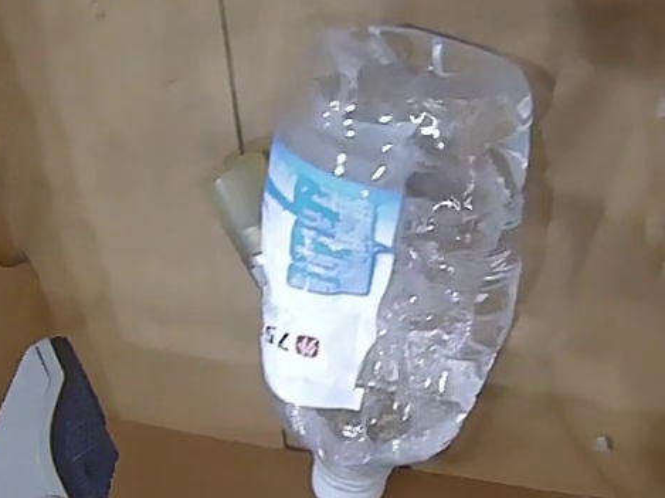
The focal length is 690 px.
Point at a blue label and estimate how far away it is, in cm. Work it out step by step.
Location: (342, 220)
Endpoints: (299, 288), (340, 177)
Size in the image = √((340 − 299)² + (288 − 177)²) = 118 px
Actual size ≈ 3.7 cm
Depth = focal length × actual size ÷ size in the image = 690 × 3.7 ÷ 118 = 21.6 cm
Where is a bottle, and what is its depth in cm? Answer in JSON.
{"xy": [399, 158], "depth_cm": 20.0}
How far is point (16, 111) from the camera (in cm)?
26.4
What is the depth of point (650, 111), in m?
0.21
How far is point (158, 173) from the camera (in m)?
0.27
